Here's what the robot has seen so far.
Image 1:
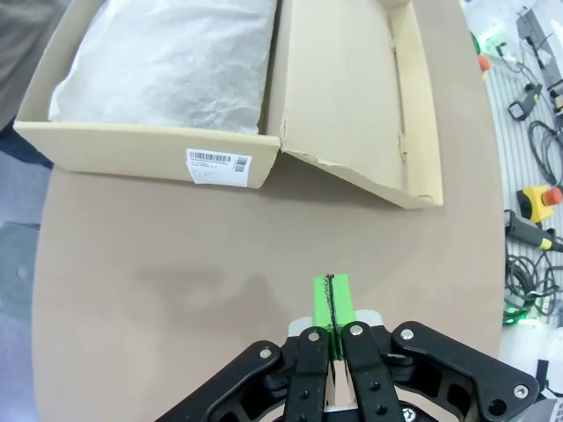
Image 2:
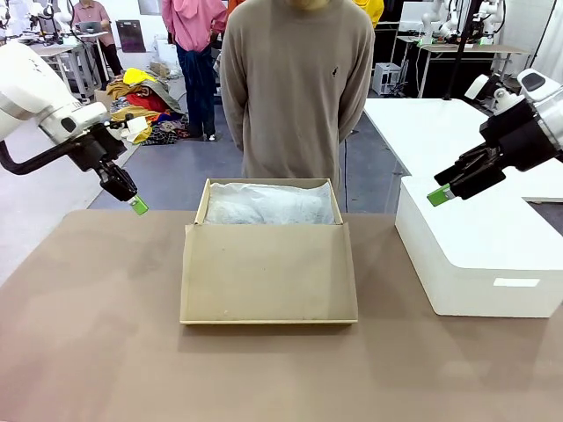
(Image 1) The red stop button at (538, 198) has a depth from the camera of 0.543 metres.
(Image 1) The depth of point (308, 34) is 0.251 metres.
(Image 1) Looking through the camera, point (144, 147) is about 0.222 metres away.
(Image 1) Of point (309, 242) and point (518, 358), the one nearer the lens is point (309, 242).
